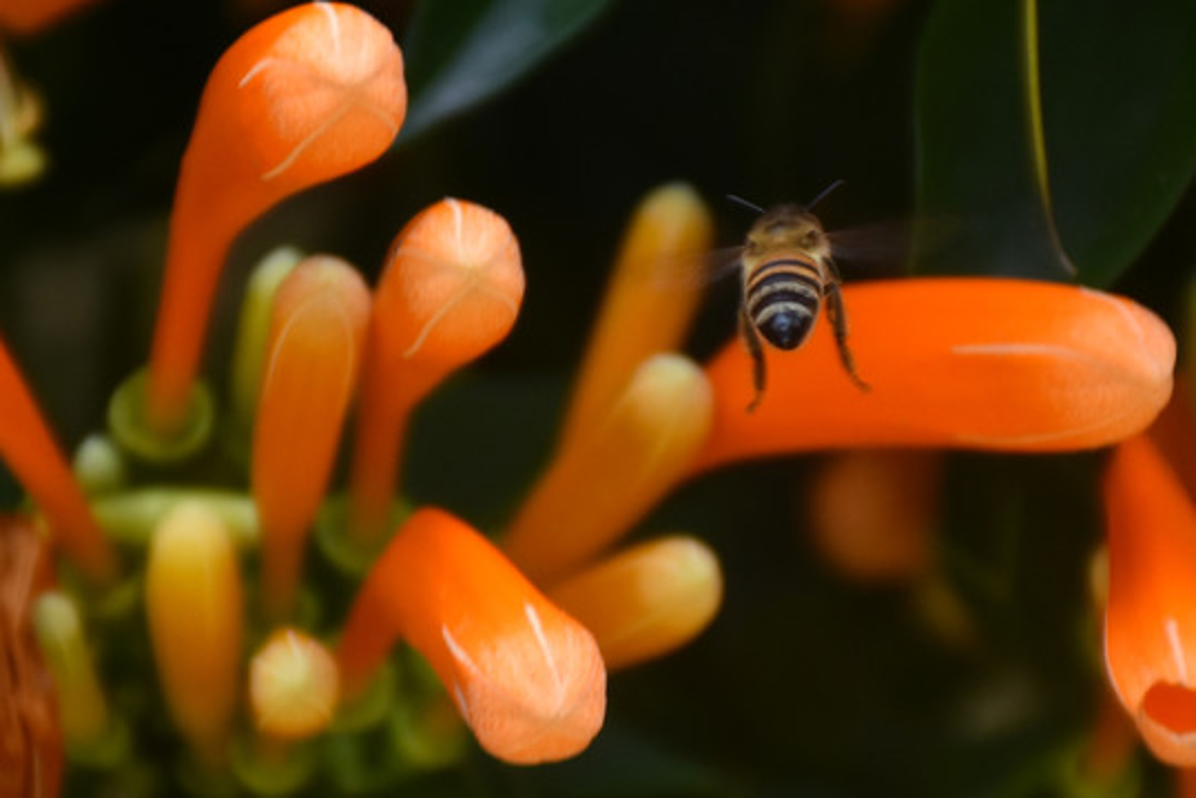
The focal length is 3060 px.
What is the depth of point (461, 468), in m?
0.20
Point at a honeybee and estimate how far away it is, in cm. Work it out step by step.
Location: (789, 287)
Edge pixels: (758, 404), (787, 205)
Size in the image = sqrt((787 - 758)**2 + (404 - 205)**2) = 201 px
Physical size ~ 1.2 cm
Distance from the camera = focal length * physical size / size in the image = 3060 * 1.2 / 201 = 18.3 cm
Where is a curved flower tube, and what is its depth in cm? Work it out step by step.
Location: (953, 371)
Edge pixels: (718, 397), (1174, 349)
Size in the image = sqrt((1174 - 718)**2 + (397 - 349)**2) = 459 px
Physical size ~ 2.5 cm
Distance from the camera = focal length * physical size / size in the image = 3060 * 2.5 / 459 = 16.7 cm
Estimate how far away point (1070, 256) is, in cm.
16.8
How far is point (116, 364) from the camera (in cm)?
20.8
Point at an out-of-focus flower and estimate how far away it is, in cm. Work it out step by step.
Location: (304, 411)
Edge pixels: (269, 615), (326, 256)
Size in the image = sqrt((326 - 269)**2 + (615 - 256)**2) = 363 px
Physical size ~ 2.0 cm
Distance from the camera = focal length * physical size / size in the image = 3060 * 2.0 / 363 = 16.9 cm
